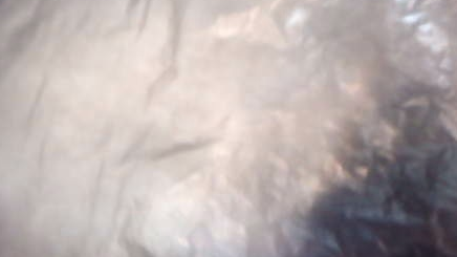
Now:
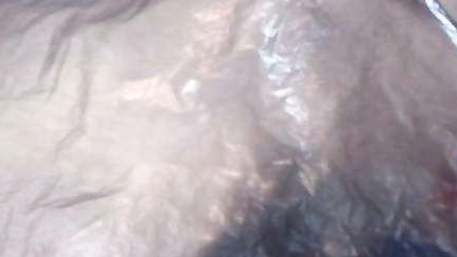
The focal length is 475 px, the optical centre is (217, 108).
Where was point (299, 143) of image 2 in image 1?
[437, 79]
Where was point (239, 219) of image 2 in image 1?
[362, 171]
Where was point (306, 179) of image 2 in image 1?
[450, 123]
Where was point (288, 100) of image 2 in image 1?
[421, 27]
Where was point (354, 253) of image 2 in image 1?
out of view
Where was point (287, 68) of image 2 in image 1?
out of view
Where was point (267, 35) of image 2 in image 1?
out of view
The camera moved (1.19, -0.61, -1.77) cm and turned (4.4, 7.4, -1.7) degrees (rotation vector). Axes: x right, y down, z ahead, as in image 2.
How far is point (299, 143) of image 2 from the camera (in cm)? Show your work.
In image 1: (437, 79)
Lens distortion: small
Without the rotation = (437, 79) rotated by (-4.4, -7.4, 1.7) degrees = (366, 121)
Parallax in x = 366 - 299 = 67 px
Pixels from centre = 366 - 217 = 149 px
Depth = (focal length * move right - pixels from centre * move ahead) / parallax = (475 * 1.19 - 149 * (-1.77)) / 67 = (565.25 - (-263.73)) / 67 = 828.98 / 67 = 12.4 cm
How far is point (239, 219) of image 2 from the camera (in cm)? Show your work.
In image 1: (362, 171)
Lens distortion: small
Without the rotation = (362, 171) rotated by (-4.4, -7.4, 1.7) degrees = (296, 209)
Parallax in x = 296 - 239 = 57 px
Pixels from centre = 296 - 217 = 79 px
Depth = (focal length * move right - pixels from centre * move ahead) / parallax = (475 * 1.19 - 79 * (-1.77)) / 57 = (565.25 - (-139.83)) / 57 = 705.08 / 57 = 12.4 cm
